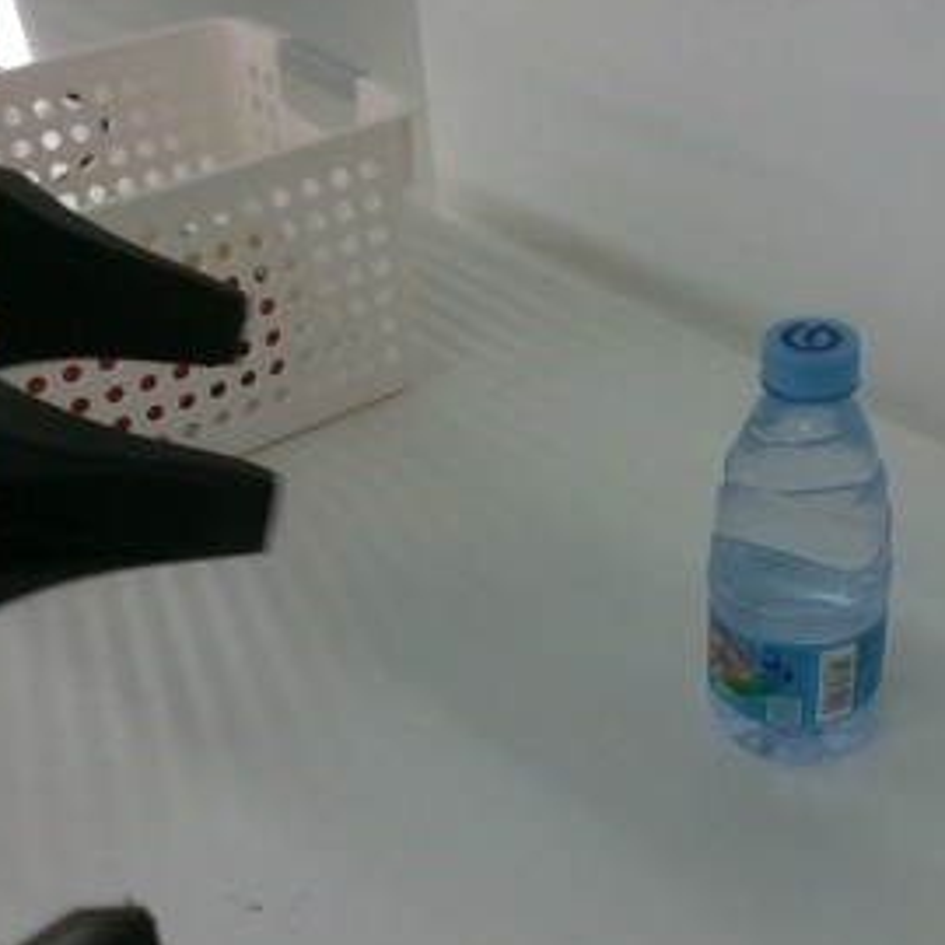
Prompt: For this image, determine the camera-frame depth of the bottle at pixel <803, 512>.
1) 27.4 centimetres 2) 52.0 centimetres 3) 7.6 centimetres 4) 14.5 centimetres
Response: 2) 52.0 centimetres

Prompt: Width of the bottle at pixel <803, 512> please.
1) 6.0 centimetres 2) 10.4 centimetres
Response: 1) 6.0 centimetres

